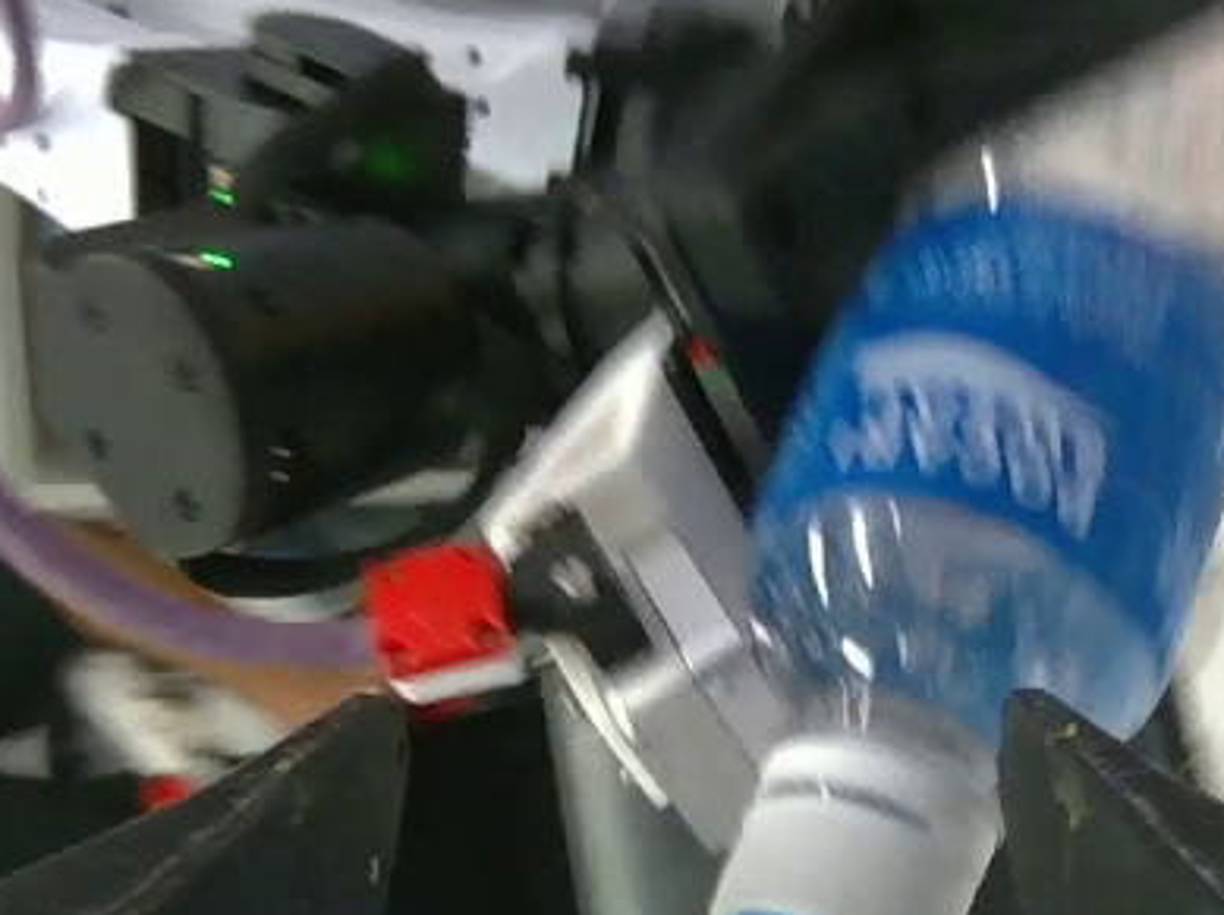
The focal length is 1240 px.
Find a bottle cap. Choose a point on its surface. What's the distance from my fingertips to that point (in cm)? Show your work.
Where the fingertips would meet: at (700, 717), depth ≈ 14.9 cm
Bottle cap: at (863, 847), depth ≈ 14.5 cm
Ahead = object depth - fingertip depth = 14.5 - 14.9 = -0.4 cm
Right of the fingertips ≈ 1.9 cm
Down from the fingertips ≈ 1.5 cm
Straight-line distance = √(ahead² + right² + down²) = √((-0.4)² + 1.9² + 1.5²) = 2.5 cm
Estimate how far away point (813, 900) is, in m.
0.143
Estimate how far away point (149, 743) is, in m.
0.949
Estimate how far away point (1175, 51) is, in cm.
19.9
